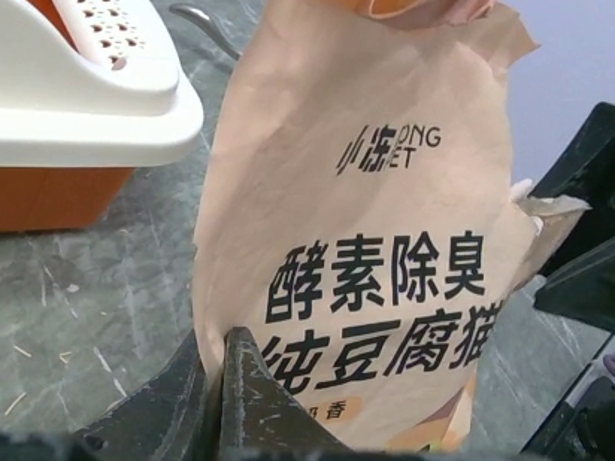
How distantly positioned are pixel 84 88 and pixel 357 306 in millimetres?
178

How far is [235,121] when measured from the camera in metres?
0.118

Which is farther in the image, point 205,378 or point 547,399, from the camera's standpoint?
point 547,399

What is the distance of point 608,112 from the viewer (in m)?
0.336

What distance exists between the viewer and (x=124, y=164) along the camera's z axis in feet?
0.953

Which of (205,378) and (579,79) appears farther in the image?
(579,79)

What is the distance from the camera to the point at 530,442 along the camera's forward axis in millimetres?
483

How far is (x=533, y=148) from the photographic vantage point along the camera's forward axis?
0.781 metres

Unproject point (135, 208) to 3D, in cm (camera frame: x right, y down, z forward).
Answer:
(-12.7, -1.6, 42.1)

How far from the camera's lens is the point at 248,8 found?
2.630ft

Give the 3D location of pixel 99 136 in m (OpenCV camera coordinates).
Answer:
(-0.100, -0.045, 0.275)

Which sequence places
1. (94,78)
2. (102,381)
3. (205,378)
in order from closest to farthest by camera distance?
(205,378) → (94,78) → (102,381)

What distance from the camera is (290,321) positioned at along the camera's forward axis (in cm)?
16.1

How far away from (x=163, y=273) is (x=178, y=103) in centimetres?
12.1

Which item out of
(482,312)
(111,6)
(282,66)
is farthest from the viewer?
(111,6)

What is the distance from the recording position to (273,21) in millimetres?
120

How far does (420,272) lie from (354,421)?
0.192ft

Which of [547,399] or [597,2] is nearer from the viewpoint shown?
[547,399]

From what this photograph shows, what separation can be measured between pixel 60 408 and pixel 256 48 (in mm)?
243

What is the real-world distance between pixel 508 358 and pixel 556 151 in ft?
1.087

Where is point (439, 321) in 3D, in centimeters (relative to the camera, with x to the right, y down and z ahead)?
(4.6, 3.2, 20.7)

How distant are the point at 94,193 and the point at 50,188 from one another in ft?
0.097

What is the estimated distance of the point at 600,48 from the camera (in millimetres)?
720
